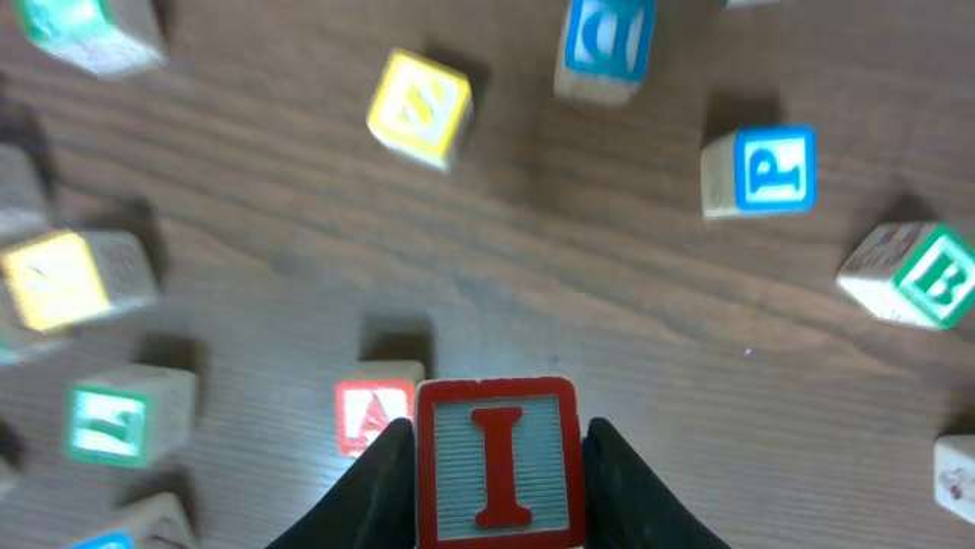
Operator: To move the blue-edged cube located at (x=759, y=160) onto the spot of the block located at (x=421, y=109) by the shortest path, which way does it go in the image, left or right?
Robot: left
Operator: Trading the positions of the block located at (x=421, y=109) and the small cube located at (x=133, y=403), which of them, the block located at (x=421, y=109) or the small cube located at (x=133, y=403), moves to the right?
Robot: the small cube
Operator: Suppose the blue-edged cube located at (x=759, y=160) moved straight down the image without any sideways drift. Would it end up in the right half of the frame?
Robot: yes
